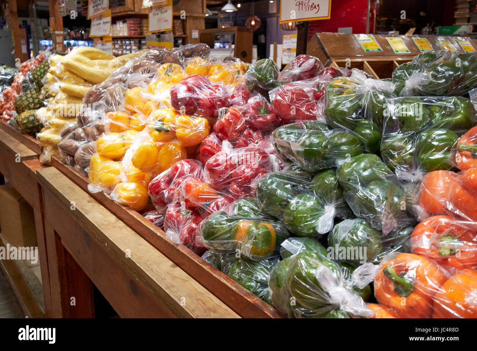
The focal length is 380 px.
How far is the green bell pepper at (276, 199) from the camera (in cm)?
102.4
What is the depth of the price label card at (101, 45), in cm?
374.8
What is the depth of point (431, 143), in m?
0.92
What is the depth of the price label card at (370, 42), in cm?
320.9
